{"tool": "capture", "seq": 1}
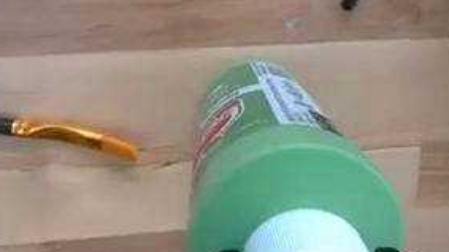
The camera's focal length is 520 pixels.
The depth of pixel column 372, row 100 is 239 mm.
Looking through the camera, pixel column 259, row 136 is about 111 mm away.
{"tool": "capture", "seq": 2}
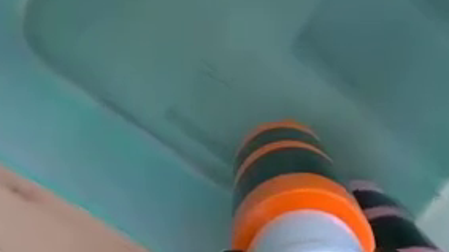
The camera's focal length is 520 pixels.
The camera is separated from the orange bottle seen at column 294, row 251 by 88 mm.
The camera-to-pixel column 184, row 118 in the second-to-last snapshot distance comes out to 240 mm.
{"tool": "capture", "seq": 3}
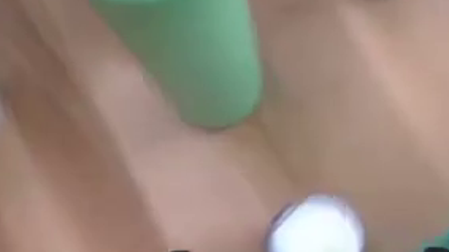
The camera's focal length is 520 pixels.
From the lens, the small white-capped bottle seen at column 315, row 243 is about 148 mm away.
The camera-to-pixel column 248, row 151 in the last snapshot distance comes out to 259 mm.
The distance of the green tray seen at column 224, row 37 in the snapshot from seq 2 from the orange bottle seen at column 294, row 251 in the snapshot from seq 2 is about 113 mm.
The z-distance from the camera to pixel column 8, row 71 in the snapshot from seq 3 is 287 mm.
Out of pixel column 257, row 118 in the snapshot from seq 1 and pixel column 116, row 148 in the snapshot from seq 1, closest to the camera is pixel column 257, row 118 in the snapshot from seq 1.
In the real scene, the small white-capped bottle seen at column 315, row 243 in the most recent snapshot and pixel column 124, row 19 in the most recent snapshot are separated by 84 mm, point to point.
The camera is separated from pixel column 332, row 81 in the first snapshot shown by 236 mm.
